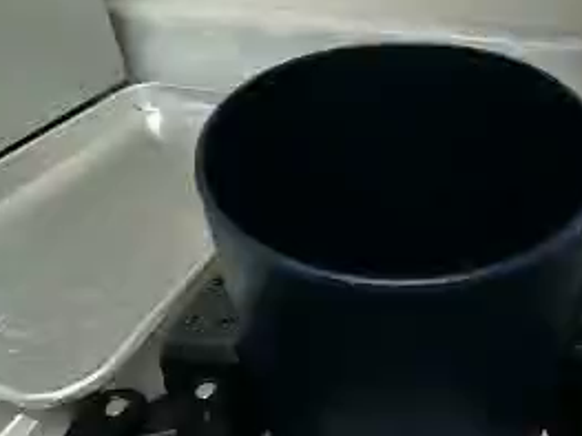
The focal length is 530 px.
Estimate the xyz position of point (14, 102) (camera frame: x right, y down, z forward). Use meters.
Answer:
(-0.221, -0.097, 0.479)

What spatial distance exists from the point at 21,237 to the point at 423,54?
0.40m

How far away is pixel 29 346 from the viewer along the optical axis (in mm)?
348

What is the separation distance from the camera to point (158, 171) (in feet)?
1.61

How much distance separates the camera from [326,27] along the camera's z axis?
0.49 metres

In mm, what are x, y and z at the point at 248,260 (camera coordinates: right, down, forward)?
(-6, 6, 84)

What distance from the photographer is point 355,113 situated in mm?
129

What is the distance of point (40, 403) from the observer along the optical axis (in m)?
0.29

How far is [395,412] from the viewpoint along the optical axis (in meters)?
0.09

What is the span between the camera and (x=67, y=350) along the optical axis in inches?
13.38

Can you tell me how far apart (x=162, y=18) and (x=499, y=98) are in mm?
511

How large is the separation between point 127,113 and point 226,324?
1.558 feet

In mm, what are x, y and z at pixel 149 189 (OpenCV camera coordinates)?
(-113, -25, 470)

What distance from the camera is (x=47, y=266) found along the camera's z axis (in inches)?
16.07

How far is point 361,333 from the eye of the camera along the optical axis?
0.256 ft
